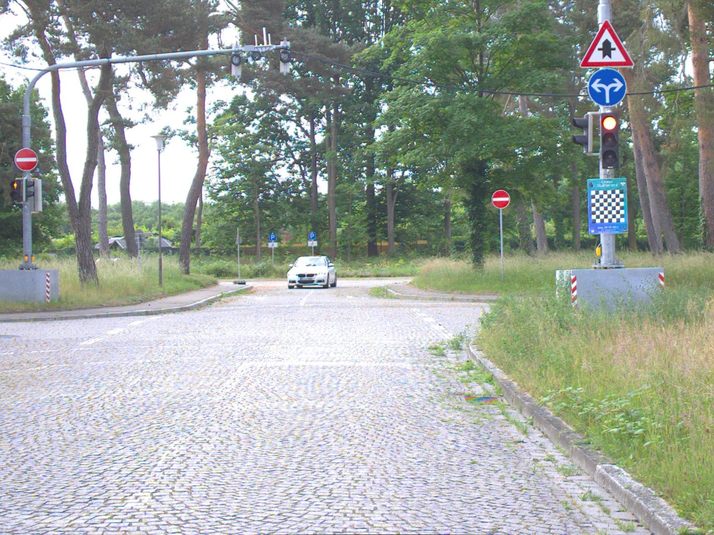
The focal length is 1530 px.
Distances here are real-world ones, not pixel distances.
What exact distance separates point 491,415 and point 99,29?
30.2 meters

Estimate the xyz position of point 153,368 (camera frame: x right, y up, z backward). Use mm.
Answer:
(-2644, -1301, -19862)

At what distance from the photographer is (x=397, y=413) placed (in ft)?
46.7

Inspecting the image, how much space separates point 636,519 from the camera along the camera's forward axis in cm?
917

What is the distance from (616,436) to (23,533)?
4591 millimetres

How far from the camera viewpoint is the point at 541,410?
48.0 feet

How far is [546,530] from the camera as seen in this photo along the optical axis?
8610 mm

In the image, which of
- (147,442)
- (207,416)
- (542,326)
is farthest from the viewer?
(542,326)

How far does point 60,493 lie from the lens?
31.7 feet

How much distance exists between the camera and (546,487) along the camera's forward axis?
10.4 meters

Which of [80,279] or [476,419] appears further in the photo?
[80,279]

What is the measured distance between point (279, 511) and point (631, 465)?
2815 mm

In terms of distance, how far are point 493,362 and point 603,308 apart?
64.6 inches

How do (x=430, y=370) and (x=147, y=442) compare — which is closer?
(x=147, y=442)

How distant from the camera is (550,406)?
1455 cm

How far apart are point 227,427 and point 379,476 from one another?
2994 mm

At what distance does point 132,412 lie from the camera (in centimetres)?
1436

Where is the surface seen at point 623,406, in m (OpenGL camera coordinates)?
(2.10, -1.09, -12.05)

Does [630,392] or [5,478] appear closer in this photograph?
[5,478]

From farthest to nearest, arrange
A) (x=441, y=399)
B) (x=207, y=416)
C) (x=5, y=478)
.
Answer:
(x=441, y=399)
(x=207, y=416)
(x=5, y=478)

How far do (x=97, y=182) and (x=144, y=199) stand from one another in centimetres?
2861

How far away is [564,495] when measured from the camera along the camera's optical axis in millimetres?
9935

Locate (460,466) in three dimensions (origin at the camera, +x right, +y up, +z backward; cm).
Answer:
(74, -142, -1097)
